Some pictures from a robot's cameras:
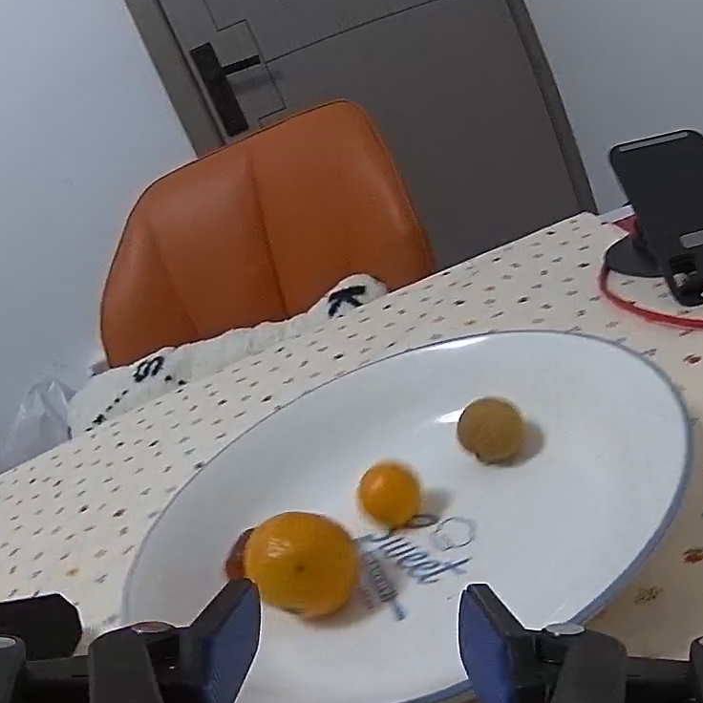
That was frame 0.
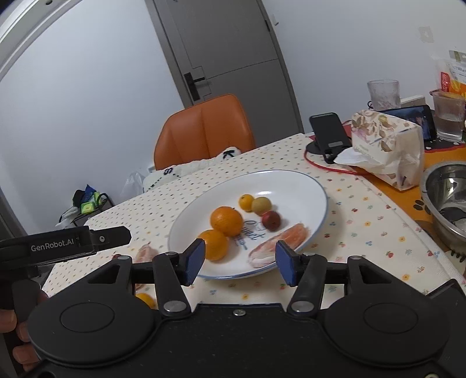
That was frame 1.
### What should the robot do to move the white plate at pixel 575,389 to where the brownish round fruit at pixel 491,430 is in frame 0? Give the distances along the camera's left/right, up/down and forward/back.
3.3 cm left; 1.6 cm down; 0.3 cm forward.

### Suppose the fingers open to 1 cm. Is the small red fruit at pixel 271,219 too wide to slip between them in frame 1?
Yep.

